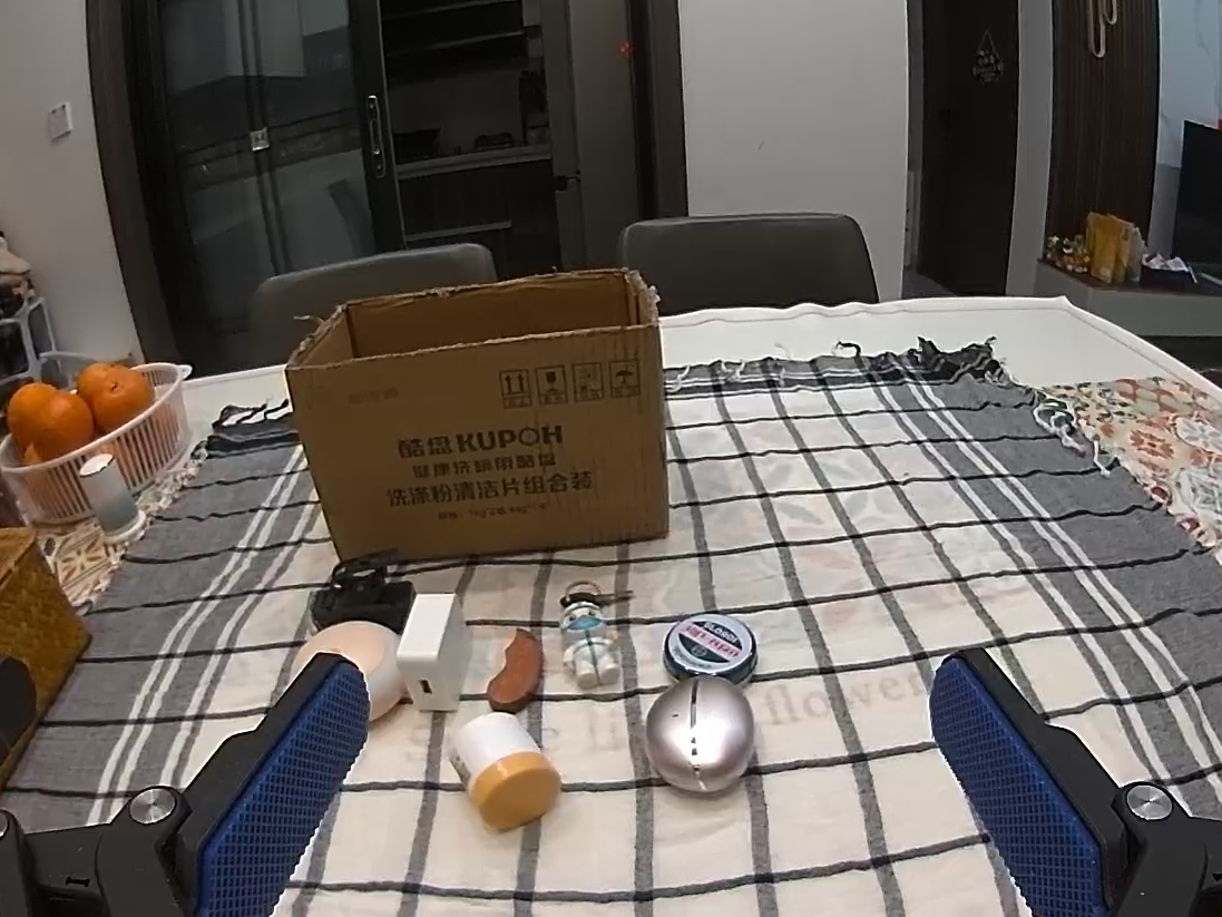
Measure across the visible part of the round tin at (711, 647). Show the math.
Physical span ≈ 5.1 cm
Opposite edges: (663, 644), (758, 651)
Apparent span = √((758 - 663)² + (651 - 644)²) = 95 px
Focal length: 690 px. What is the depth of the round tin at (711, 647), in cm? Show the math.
Depth = focal length × physical span / apparent span = 690 × 5.1 / 95 = 37.0 cm
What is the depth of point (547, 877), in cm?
25.7
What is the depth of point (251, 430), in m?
0.67
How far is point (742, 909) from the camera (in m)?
0.24
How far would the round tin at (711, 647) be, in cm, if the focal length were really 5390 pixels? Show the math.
Depth = focal length × physical span / apparent span = 5390 × 5.1 / 95 = 289.4 cm
